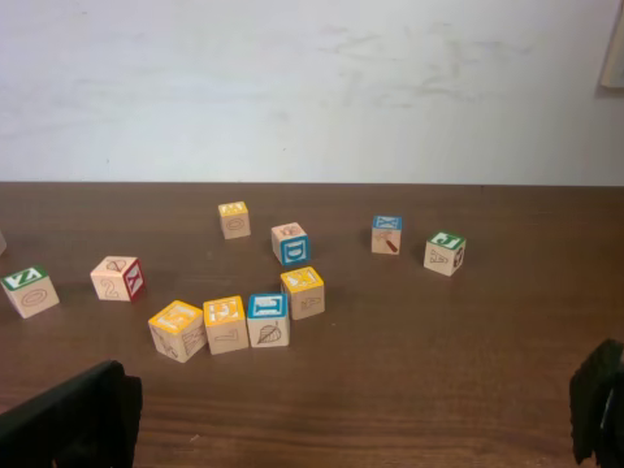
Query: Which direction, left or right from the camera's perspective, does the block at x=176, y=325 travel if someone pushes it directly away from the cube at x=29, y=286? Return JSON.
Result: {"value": "right"}
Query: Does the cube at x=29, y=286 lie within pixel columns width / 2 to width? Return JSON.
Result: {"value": "no"}
